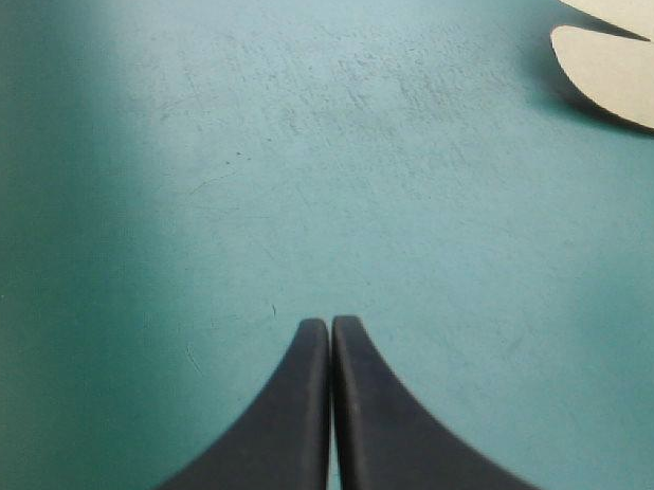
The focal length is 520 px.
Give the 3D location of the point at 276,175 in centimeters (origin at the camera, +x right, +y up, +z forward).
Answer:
(-3.9, 5.4, 40.3)

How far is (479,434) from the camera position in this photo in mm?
282

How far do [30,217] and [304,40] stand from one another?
0.32m

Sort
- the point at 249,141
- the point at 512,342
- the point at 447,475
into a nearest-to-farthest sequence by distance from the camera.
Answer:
the point at 447,475, the point at 512,342, the point at 249,141

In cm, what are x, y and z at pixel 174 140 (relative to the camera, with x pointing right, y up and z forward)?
(-12.4, 8.6, 42.3)

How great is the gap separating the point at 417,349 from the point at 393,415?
0.789 feet

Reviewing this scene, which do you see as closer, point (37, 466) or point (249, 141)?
point (37, 466)

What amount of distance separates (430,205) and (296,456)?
1.104ft

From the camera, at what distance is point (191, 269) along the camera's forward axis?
1.119 feet

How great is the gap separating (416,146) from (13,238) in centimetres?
30.5

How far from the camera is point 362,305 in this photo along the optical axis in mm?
331

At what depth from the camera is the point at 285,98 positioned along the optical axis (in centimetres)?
47.0

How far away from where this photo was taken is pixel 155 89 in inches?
18.40

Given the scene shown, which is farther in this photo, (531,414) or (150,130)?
(150,130)

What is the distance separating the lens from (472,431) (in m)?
0.28

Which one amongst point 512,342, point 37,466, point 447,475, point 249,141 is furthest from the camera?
point 249,141

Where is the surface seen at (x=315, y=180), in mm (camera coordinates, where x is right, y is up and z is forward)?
(-9, 50, 402)

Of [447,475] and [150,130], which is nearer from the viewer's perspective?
[447,475]

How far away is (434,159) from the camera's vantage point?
0.43 metres

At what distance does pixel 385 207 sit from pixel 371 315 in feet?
0.31

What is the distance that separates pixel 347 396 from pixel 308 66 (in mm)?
465

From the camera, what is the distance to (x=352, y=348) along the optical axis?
0.331 ft

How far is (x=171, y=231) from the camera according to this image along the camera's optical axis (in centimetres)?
36.1
